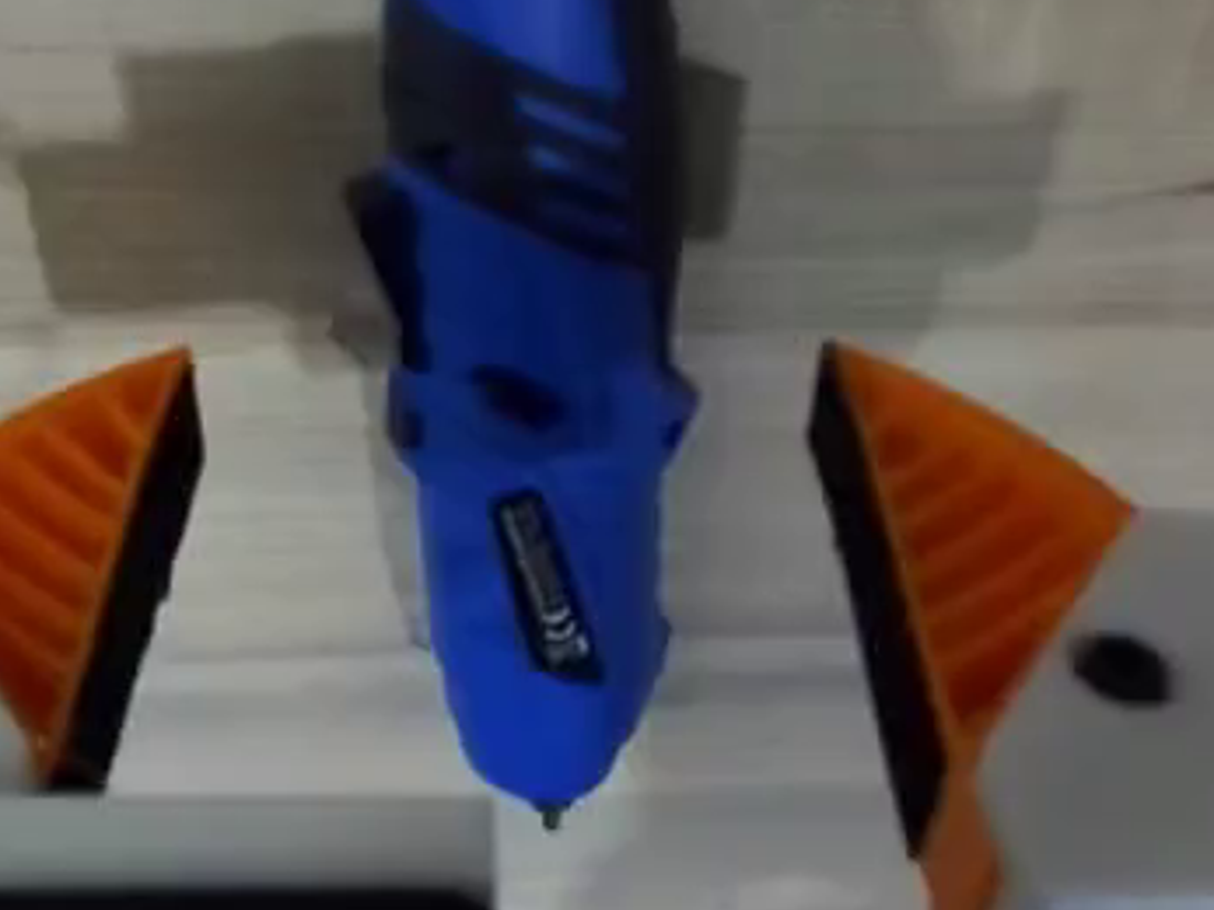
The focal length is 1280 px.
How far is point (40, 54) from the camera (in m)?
0.21
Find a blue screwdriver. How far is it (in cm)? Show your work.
Location: (516, 211)
Opposite edges: (398, 321), (670, 303)
Size in the image = √((670 - 398)² + (321 - 303)²) = 273 px
Real size ≈ 4.5 cm
Depth = focal length · real size / size in the image = 1280 · 4.5 / 273 = 21.1 cm
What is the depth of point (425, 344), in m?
0.21
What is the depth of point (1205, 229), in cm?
25.2
